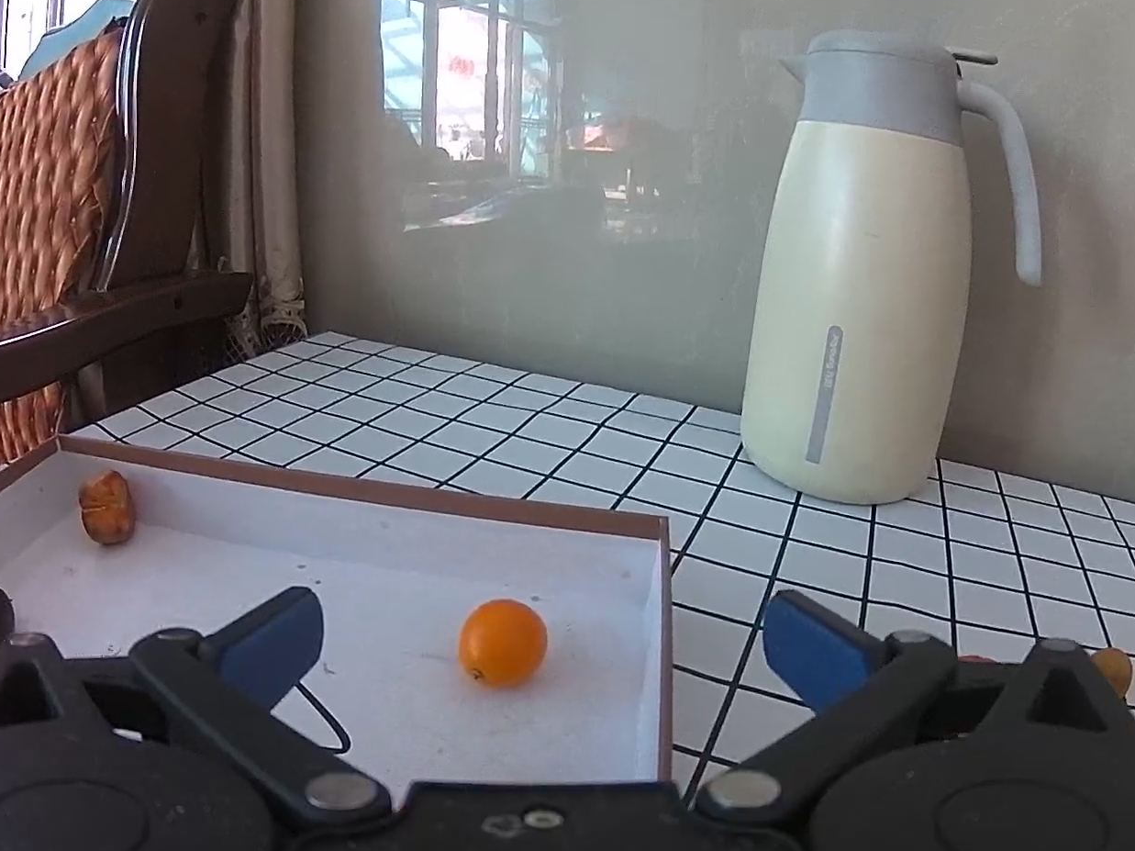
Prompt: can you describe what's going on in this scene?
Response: a dark gripper with blue pads is held over a table with a white and black grid pattern. below it is a shallow white tray with brown edges, holding a round orange fruit and a small brown item. a cream jug stands by the shiny wall, and there's a woven chair on the left.

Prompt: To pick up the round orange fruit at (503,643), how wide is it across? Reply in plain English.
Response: Probably around 3.2 cm.

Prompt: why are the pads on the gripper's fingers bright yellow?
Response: they aren't yellow, they're blue

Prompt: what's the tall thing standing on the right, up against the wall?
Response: a cream and grey jug with a handle

